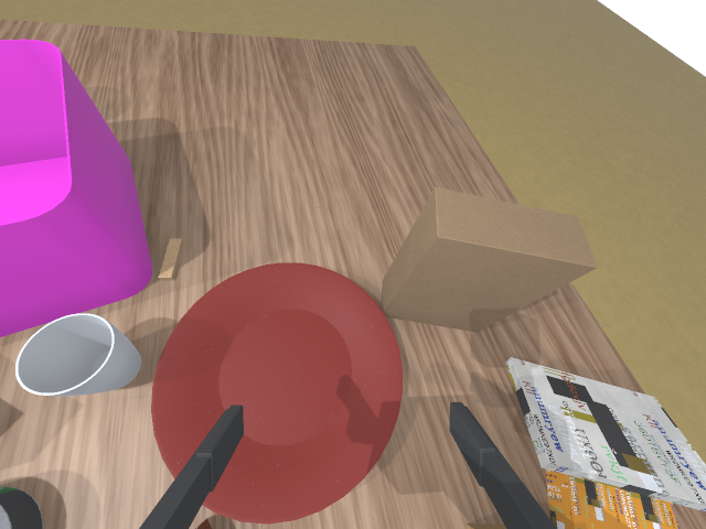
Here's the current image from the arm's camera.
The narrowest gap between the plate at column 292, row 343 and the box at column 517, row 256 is 4mm.
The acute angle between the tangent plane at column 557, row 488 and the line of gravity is 0 deg.
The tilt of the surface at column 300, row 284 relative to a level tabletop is 27 deg.
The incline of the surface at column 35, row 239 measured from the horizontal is 90 deg.
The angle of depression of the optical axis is 59 deg.
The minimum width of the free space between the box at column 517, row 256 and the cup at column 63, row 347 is 234mm.
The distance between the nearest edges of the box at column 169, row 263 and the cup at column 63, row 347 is 70mm.
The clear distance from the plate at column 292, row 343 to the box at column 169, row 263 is 53mm.
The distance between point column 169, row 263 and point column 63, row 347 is 113mm.
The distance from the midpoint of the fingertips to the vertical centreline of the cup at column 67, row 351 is 202mm.
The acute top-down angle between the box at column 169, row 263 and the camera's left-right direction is 86 deg.
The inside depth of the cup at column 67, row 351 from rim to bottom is 63mm.
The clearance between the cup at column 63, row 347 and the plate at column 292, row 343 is 19mm.
